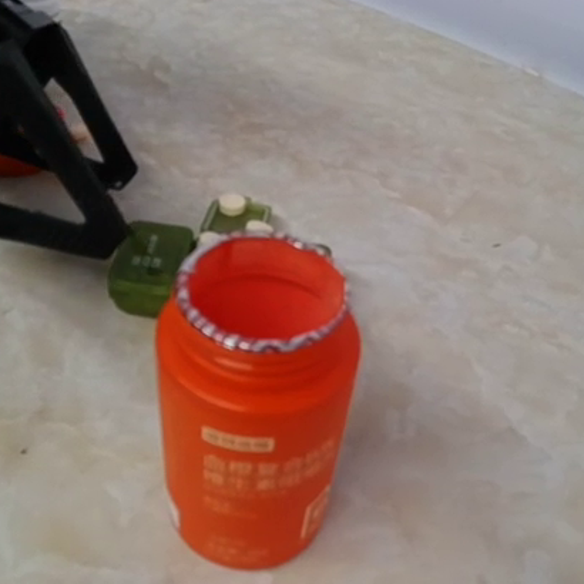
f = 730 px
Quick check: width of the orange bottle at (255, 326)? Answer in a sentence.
The orange bottle at (255, 326) measures 4.7cm across.
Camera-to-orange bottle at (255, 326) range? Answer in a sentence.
Relative to the camera, the orange bottle at (255, 326) sits at a depth of 19.1cm.
